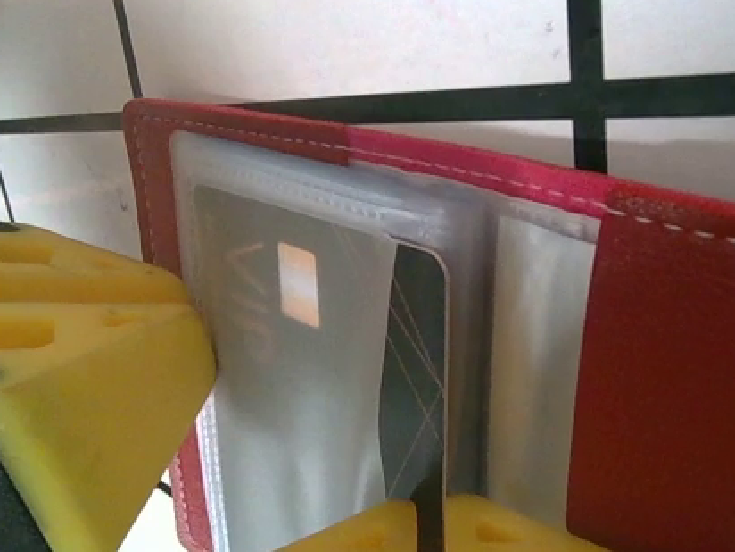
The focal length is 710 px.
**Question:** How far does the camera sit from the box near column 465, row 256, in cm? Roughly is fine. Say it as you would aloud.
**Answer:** not visible

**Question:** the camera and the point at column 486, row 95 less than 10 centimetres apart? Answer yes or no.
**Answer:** yes

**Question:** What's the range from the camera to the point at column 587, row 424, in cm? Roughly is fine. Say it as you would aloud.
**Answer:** eight centimetres

